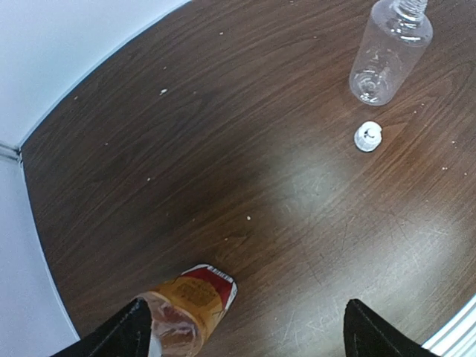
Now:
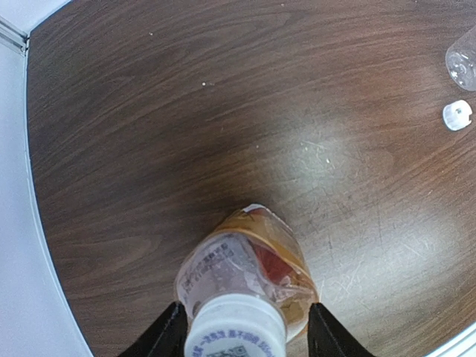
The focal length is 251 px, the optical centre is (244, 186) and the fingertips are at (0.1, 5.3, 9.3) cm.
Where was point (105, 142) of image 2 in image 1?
[93, 234]
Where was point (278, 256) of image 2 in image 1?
[173, 309]
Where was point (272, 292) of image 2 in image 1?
[162, 328]
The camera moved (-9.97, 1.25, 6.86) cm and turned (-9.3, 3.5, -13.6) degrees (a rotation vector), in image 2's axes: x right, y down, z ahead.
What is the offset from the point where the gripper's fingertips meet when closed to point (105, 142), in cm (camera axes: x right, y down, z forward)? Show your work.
In image 1: (93, 234)
Lens distortion: too large to triangulate
Depth: about 26.0 cm
Right of the camera: about -16.3 cm
Down from the camera: about -5.1 cm
Offset = (right, down, depth) - fingertips = (-16.3, -5.1, 26.0) - (0.1, 5.3, 9.3) = (-16.4, -10.4, 16.7) cm
Between the fingers? no
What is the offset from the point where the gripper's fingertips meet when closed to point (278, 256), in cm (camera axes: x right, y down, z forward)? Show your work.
In image 1: (173, 309)
Lens distortion: too large to triangulate
Depth: about 10.9 cm
Right of the camera: about 1.5 cm
Down from the camera: about 3.2 cm
Offset = (right, down, depth) - fingertips = (1.5, 3.2, 10.9) - (0.1, 5.3, 9.3) = (1.4, -2.1, 1.6) cm
Between the fingers? no
